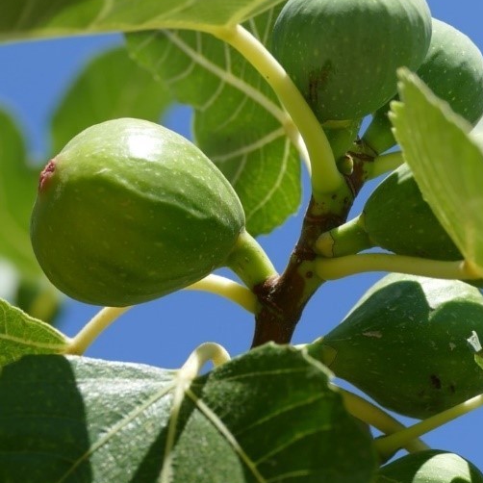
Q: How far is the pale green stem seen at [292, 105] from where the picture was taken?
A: 39.0 centimeters.
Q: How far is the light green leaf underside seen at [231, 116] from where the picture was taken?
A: 50.9 centimeters.
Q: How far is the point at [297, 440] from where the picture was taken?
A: 33.5 centimeters.
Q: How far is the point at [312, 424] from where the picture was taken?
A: 33.4 centimeters.
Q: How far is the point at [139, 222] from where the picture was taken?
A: 35.9 centimeters.
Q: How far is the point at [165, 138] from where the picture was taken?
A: 37.0 centimeters.
